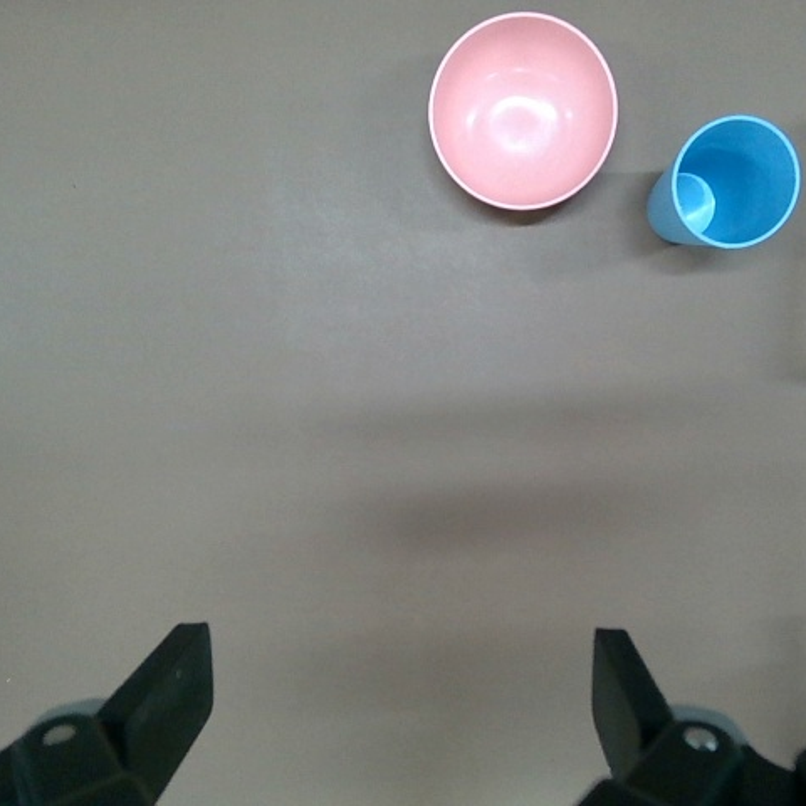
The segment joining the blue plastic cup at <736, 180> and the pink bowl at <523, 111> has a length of 0.168 m.
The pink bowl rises 0.048 m from the table.
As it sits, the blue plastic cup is 0.099 m tall.
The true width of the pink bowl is 0.134 m.
